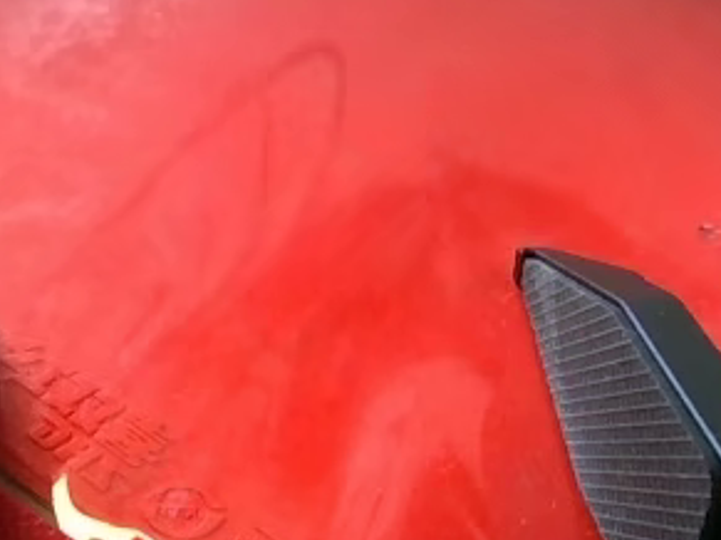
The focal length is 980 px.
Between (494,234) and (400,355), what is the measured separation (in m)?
0.024

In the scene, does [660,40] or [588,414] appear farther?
[660,40]

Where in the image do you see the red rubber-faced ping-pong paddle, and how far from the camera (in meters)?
[318, 102], 0.146 meters

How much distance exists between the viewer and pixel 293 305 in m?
0.132

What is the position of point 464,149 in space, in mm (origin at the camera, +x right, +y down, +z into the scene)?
(15, -18, 147)

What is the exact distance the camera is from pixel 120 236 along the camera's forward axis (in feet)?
0.432

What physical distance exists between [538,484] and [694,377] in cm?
3.7

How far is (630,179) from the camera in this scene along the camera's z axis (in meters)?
0.149

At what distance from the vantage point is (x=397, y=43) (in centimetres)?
15.3

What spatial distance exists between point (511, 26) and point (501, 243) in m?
0.039

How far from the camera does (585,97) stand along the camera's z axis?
0.505 feet

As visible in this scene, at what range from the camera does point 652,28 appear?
161mm

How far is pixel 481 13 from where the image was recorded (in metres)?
0.158

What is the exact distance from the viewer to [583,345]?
0.116m

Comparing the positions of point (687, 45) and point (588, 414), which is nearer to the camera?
point (588, 414)

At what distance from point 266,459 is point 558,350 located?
39 mm

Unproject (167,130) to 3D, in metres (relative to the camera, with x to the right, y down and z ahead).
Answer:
(-0.029, -0.021, 0.141)
